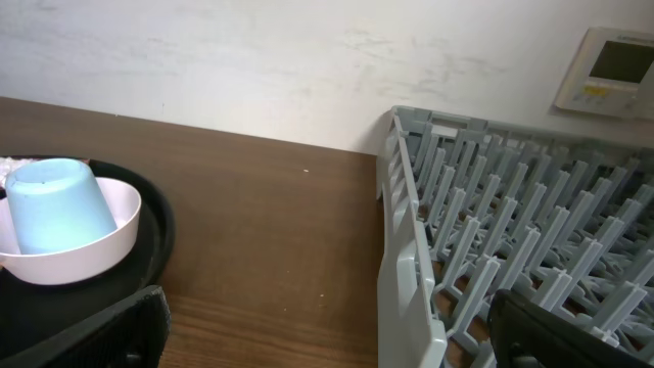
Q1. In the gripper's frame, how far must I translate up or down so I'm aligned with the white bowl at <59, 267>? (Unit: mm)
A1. 98 millimetres down

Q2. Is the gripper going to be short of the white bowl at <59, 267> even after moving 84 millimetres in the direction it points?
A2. yes

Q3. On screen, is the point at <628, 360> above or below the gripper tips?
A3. below

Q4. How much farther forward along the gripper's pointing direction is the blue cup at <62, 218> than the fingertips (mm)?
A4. 150 millimetres

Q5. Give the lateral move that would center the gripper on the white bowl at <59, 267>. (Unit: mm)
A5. 211 millimetres left

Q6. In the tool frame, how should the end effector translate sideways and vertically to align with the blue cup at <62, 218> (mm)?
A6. 207 millimetres left / 62 millimetres down

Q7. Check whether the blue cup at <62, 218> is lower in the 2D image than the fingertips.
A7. no

